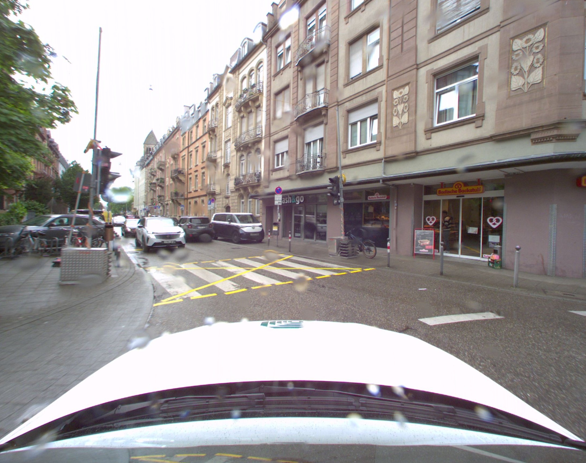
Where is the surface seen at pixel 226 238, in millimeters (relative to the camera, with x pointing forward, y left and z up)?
(16682, 4339, -418)

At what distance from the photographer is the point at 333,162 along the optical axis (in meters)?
14.4

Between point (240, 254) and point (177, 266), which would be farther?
point (240, 254)

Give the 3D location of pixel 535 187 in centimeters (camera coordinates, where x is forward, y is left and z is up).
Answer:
(804, -703, 129)

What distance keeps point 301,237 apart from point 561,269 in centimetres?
1156

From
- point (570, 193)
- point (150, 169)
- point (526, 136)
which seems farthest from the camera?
point (150, 169)

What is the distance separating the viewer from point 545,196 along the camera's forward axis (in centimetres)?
786

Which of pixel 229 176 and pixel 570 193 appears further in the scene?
pixel 229 176

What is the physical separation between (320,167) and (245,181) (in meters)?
9.63

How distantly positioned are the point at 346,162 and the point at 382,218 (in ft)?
11.2

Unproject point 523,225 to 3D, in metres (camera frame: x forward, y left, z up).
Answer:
(8.28, -6.86, 0.19)

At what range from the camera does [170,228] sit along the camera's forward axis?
1242 centimetres

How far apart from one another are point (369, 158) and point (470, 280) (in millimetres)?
7287

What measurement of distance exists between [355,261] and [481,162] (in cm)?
531

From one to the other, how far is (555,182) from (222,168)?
24.9 m

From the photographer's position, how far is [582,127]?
7675 mm

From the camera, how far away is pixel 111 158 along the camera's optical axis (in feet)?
20.4

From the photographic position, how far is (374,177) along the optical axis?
12482 mm

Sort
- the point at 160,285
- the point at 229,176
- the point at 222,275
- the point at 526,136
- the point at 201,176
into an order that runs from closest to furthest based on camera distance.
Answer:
1. the point at 160,285
2. the point at 222,275
3. the point at 526,136
4. the point at 229,176
5. the point at 201,176

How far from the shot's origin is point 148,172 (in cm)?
5704

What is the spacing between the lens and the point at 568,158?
22.4ft

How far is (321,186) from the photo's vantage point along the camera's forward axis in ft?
43.7

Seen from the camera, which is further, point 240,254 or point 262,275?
point 240,254
